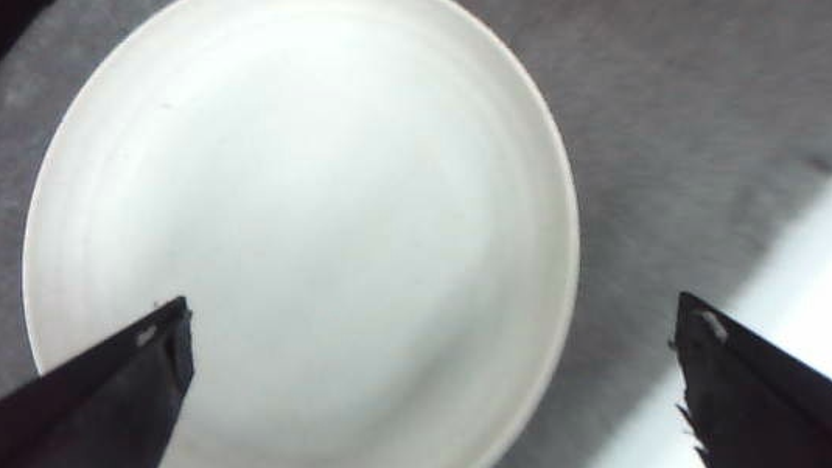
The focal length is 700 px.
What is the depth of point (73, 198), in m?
0.28
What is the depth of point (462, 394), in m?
0.24
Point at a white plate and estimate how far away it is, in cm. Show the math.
Pixel: (313, 154)
Endpoints: (25, 241), (577, 241)
Size in pixels = 577 - 25 = 552 px
Actual size ~ 20.4 cm
Distance from the camera = focal length * actual size / size in pixels = 700 * 20.4 / 552 = 25.9 cm
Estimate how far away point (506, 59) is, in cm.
24.1
